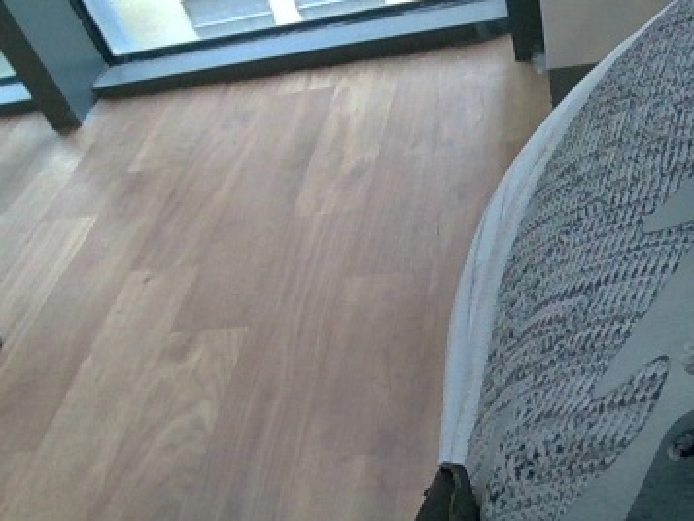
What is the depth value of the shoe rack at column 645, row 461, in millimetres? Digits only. not found
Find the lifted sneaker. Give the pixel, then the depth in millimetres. column 658, row 236, 100mm
